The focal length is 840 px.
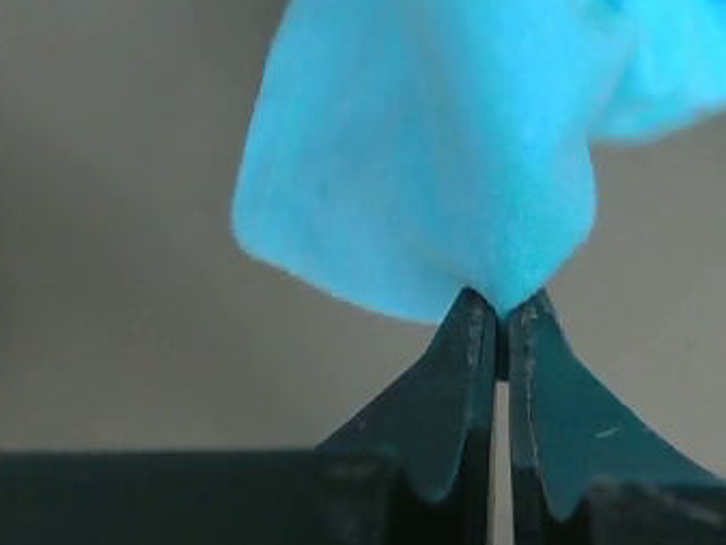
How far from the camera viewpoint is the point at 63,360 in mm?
337

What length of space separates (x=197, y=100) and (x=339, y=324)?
0.095 metres

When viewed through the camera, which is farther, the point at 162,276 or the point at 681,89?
the point at 162,276

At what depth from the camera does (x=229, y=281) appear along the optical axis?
319mm

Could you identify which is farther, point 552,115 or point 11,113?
point 11,113

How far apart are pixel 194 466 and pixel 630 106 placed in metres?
0.149

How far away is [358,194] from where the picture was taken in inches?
7.51

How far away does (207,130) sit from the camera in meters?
0.305

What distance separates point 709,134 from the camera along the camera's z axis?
278 millimetres

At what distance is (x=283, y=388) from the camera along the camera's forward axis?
1.076 feet

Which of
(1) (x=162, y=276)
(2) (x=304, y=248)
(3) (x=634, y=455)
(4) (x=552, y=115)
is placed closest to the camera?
(3) (x=634, y=455)

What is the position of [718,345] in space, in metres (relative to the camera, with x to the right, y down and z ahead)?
(0.131, 0.028, 0.298)

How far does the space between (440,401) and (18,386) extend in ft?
0.935

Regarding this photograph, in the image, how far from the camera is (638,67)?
0.166m

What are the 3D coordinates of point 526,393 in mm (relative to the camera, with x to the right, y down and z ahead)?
(19, 14, 95)

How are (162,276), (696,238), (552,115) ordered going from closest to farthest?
1. (552,115)
2. (696,238)
3. (162,276)

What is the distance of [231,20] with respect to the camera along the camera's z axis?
0.960 feet

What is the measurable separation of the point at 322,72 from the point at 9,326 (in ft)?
0.660

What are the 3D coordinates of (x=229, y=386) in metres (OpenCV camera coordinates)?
(-0.049, 0.042, 0.331)

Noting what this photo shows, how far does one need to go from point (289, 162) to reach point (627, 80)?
0.259 ft

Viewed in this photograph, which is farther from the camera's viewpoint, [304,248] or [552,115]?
[304,248]

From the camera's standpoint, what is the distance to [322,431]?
33.1 centimetres

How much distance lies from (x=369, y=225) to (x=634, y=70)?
0.067 meters
